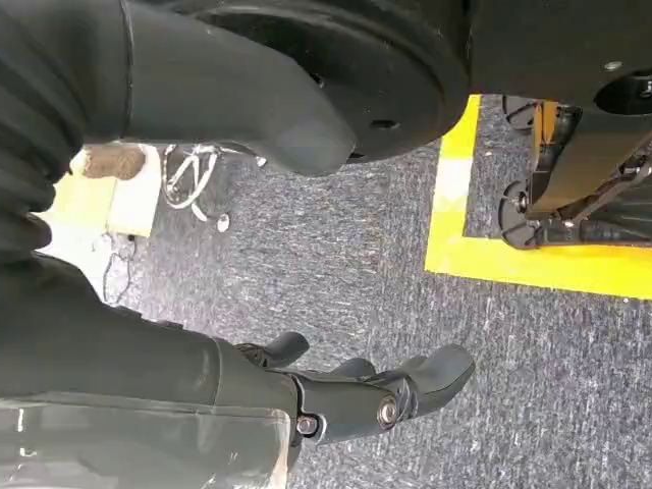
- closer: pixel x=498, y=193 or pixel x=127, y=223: pixel x=498, y=193
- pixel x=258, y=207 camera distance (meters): 1.038
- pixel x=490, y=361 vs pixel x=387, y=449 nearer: pixel x=490, y=361
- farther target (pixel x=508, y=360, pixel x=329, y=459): pixel x=329, y=459
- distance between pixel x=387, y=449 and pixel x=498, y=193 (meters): 0.424
